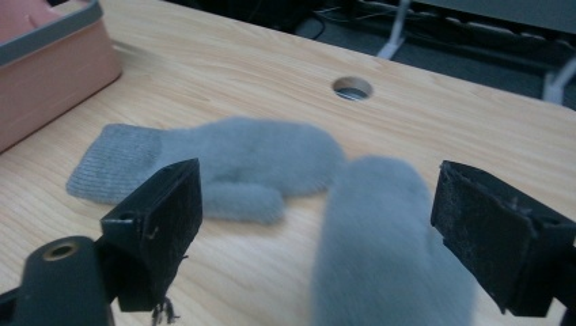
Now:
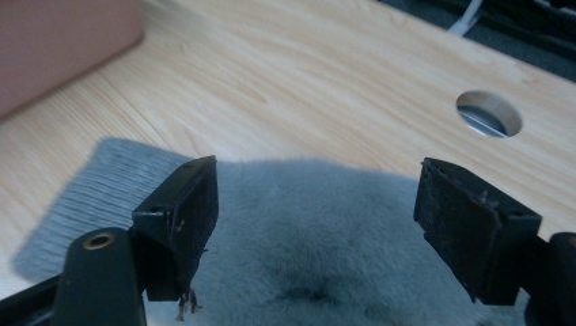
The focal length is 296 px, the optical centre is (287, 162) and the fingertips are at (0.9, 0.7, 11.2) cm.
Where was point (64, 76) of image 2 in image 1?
[72, 102]
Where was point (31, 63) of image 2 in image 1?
[53, 93]
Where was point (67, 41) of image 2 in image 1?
[74, 78]
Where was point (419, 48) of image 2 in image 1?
[310, 57]
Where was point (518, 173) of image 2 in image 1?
[368, 118]
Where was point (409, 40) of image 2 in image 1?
[304, 53]
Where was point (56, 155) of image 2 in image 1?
[74, 146]
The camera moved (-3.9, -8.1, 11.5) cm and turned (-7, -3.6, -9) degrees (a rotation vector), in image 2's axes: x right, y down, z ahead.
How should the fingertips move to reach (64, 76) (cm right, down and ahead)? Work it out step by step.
Same point in image 1: (72, 102)
Lens distortion: small
Without the rotation = (72, 102) rotated by (7, 3.6, 9) degrees = (106, 35)
Shift in x = 106 − 64 = 42 px
Pixels from centre = 106 − 287 = -181 px
Depth = (focal length × move right − pixels from centre × move ahead) / shift = (296 × (-3.9) − (-181) × 11.5) / 42 = (-1154.4 − (-2081.5)) / 42 = 927.1 / 42 = 22.1 cm
Right of the camera ≈ -16.8 cm
Down from the camera ≈ -6.5 cm
Offset = (right, down, depth) − fingertips = (-16.8, -6.5, 22.1) − (0.9, 0.7, 11.2) = (-17.7, -7.2, 10.9) cm
Is that point where the fingertips would close? no
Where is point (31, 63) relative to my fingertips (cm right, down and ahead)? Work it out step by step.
Same point in image 1: (53, 93)
Lens distortion: small
Without the rotation = (53, 93) rotated by (7, 3.6, 9) degrees = (89, 23)
Shift in x = 89 − 31 = 58 px
Pixels from centre = 89 − 287 = -198 px
Depth = (focal length × move right − pixels from centre × move ahead) / shift = (296 × (-3.9) − (-198) × 11.5) / 58 = (-1154.4 − (-2277)) / 58 = 1122.6 / 58 = 19.4 cm
Right of the camera ≈ -16.9 cm
Down from the camera ≈ -6.6 cm
Offset = (right, down, depth) − fingertips = (-16.9, -6.6, 19.4) − (0.9, 0.7, 11.2) = (-17.8, -7.3, 8.2) cm
Is that point where the fingertips would close? no
